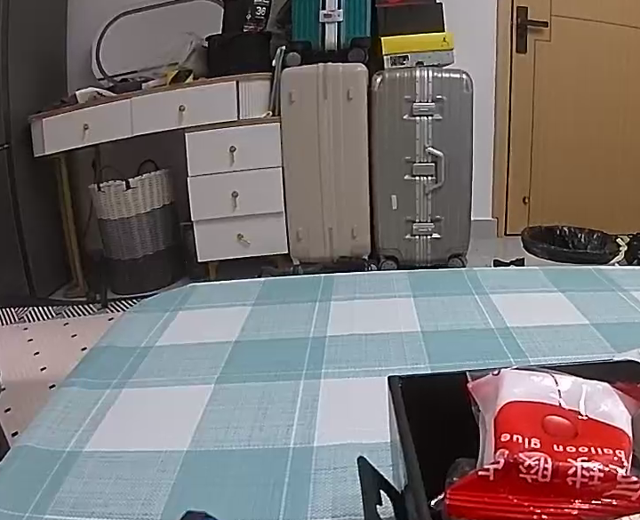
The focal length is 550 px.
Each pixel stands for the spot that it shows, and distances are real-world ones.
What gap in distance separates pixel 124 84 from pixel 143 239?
0.582 metres

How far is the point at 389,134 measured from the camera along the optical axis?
1811 mm

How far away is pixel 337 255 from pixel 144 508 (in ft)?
5.646

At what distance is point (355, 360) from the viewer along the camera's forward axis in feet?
1.272

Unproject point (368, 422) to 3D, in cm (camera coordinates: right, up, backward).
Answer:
(2.7, -9.4, -30.8)

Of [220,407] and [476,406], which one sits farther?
[220,407]

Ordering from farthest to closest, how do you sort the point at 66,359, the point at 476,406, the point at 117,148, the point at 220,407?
the point at 117,148, the point at 66,359, the point at 220,407, the point at 476,406

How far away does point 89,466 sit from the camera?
0.941 feet

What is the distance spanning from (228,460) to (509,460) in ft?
0.635

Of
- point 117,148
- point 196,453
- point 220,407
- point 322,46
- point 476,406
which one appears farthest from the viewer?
point 117,148

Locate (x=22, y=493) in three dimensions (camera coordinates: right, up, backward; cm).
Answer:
(-18.2, -12.0, -26.3)

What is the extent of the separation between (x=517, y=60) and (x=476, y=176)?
55.6 centimetres

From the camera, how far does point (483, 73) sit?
85.74 inches

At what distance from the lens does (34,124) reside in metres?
1.865

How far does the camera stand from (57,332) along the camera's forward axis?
1758mm

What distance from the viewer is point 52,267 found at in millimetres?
2089

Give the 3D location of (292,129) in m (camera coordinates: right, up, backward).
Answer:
(-0.106, 0.445, -1.838)

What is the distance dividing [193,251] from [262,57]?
29.68 inches

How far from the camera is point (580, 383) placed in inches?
6.31

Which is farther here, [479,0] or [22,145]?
[479,0]

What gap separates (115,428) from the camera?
32.4cm

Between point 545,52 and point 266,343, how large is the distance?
2.188 meters

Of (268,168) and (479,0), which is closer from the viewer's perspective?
(268,168)
